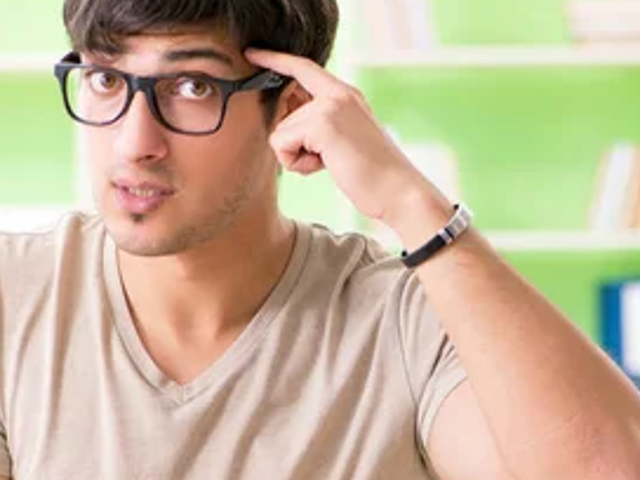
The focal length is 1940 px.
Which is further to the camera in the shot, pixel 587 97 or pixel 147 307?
pixel 587 97

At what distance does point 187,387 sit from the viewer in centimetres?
174

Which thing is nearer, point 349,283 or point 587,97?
point 349,283

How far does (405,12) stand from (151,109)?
3.00 meters

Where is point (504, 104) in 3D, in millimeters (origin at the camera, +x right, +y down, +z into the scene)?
(456, -334, 4783)

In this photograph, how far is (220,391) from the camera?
173 centimetres

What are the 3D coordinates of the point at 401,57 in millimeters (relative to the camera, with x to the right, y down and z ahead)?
(190, -425, 4527)

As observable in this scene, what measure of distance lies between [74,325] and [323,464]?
265 millimetres

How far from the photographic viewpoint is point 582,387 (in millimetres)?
1597

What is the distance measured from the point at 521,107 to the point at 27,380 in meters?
3.15

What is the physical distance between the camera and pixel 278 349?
5.77 ft

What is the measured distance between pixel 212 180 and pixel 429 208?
214 millimetres

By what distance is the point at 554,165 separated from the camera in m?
4.77

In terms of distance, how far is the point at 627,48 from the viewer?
454 cm

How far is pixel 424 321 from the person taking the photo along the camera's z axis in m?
1.75

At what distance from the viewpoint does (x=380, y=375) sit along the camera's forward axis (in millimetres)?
1757

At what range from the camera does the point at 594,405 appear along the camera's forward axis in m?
1.60

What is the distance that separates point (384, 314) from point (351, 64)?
2837 millimetres

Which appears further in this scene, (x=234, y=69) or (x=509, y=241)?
(x=509, y=241)

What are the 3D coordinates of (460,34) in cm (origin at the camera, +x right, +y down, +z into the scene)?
(35, -51, 479)

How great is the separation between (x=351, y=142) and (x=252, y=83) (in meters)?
0.13
